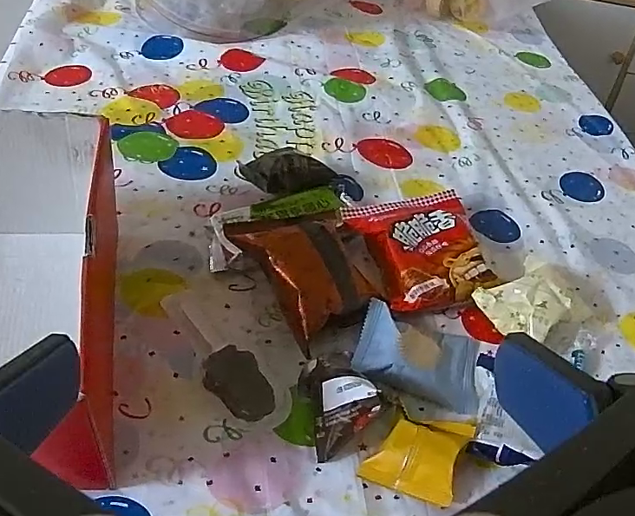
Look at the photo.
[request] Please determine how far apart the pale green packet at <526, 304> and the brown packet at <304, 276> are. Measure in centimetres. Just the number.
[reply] 15.3
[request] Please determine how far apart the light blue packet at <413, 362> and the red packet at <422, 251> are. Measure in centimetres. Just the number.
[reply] 9.3
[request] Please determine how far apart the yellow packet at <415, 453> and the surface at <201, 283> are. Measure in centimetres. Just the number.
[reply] 18.9
